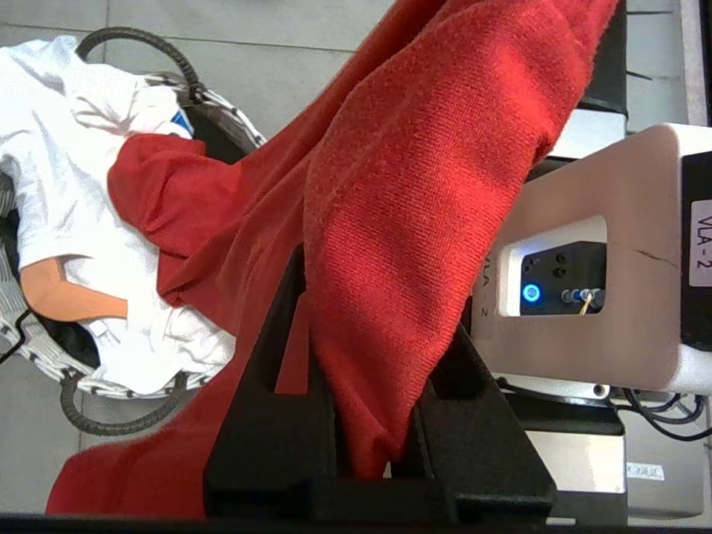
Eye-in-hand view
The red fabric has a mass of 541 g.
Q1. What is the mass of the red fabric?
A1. 541 g

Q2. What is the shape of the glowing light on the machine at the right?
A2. The glowing light is ring-shaped.

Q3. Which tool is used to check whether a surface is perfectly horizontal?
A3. A spirit level

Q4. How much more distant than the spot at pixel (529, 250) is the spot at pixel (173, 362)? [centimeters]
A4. approx. 9.0 centimeters

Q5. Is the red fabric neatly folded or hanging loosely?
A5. The red fabric is hanging loosely in uneven folds.

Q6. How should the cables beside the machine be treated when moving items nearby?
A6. Avoid snagging or pulling them.

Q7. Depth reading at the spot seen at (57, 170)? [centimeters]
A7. approx. 51.3 centimeters

